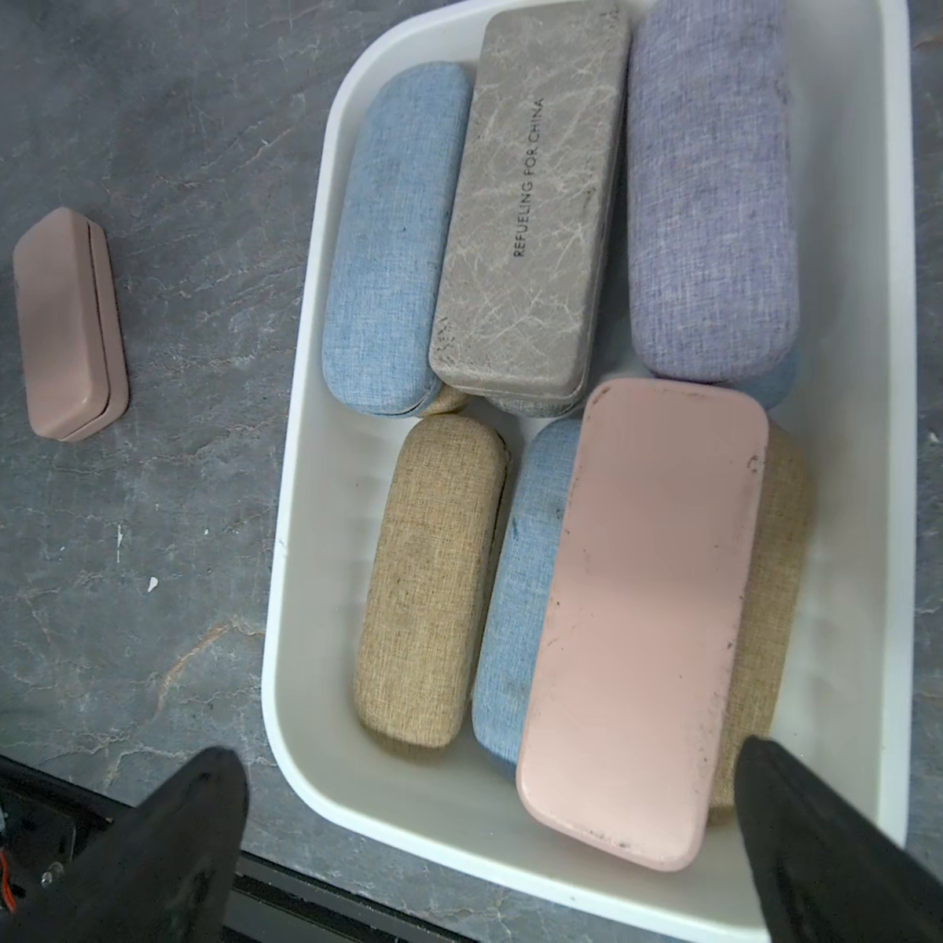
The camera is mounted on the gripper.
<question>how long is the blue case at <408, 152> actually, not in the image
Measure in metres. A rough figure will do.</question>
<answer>approximately 0.16 m</answer>
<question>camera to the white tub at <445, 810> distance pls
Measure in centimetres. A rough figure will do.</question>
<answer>approximately 23 cm</answer>
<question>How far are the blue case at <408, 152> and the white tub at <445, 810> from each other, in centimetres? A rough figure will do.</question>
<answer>approximately 28 cm</answer>
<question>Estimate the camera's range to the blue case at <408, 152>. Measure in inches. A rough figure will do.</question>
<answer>approximately 10 in</answer>
